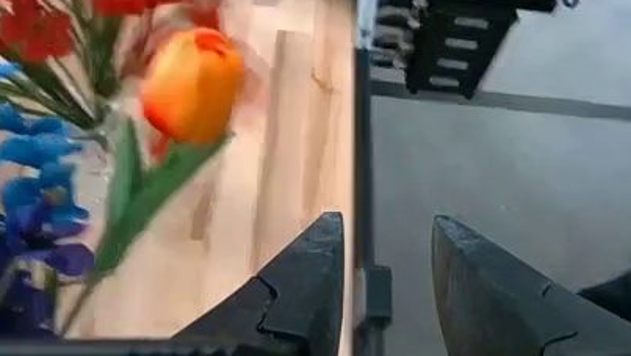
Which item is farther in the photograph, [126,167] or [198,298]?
[198,298]

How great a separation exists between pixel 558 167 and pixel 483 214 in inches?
14.55

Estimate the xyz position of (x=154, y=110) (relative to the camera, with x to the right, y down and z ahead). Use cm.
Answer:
(-5.8, -2.5, 18.8)

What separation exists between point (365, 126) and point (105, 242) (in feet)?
1.24

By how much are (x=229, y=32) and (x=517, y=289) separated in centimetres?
59.7

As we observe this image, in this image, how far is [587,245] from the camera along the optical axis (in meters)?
1.56

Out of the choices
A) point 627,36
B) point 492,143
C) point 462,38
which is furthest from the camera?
point 627,36

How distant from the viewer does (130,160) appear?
0.710ft

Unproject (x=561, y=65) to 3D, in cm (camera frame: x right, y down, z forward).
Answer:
(99.9, -45.8, 197.2)

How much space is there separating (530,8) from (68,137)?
0.67 m

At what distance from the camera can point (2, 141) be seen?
0.739ft

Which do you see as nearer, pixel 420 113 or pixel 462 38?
pixel 462 38

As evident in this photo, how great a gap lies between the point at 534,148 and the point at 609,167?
280mm

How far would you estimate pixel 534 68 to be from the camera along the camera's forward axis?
194.5cm

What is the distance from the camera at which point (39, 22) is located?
0.27 metres

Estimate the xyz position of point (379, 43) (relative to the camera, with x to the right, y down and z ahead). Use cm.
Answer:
(9.8, -20.4, 75.5)

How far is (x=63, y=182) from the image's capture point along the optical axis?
216 millimetres

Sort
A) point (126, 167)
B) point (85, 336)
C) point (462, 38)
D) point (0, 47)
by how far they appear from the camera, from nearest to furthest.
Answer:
point (126, 167) < point (0, 47) < point (85, 336) < point (462, 38)

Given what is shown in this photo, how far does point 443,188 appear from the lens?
1.62 meters

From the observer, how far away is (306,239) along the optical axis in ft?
0.30

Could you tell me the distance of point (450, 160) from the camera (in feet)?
5.50

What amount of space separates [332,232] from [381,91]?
5.750 ft

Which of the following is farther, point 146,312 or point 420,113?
point 420,113
